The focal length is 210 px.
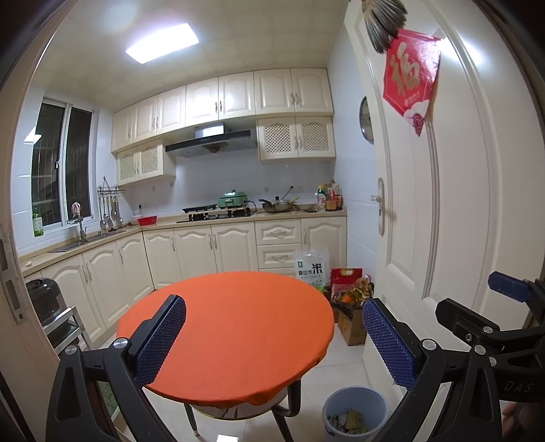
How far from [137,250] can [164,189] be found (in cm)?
108.6

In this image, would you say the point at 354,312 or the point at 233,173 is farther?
the point at 233,173

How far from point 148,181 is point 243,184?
1.41m

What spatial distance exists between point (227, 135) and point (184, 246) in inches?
50.19

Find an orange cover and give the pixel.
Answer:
(228, 337)

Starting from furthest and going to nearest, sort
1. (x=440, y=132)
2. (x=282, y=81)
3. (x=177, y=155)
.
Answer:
(x=177, y=155) > (x=282, y=81) > (x=440, y=132)

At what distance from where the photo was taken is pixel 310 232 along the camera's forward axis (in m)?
2.09

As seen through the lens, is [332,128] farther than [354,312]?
Yes

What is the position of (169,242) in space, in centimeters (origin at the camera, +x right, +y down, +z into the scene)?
(-115.1, 10.7, 225.6)

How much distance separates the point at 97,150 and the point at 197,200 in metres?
1.52

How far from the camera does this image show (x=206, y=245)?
2.24 m

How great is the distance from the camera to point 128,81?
5.231 feet

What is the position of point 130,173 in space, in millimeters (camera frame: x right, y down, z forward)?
(-1871, -792, 2381)

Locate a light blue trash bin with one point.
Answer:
[354,413]

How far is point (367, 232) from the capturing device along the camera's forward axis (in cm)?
153.4

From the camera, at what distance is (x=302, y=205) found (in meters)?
2.19

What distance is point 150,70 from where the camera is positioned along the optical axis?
1563 millimetres

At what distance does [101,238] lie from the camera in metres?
1.41

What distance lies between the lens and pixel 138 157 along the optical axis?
2340 millimetres
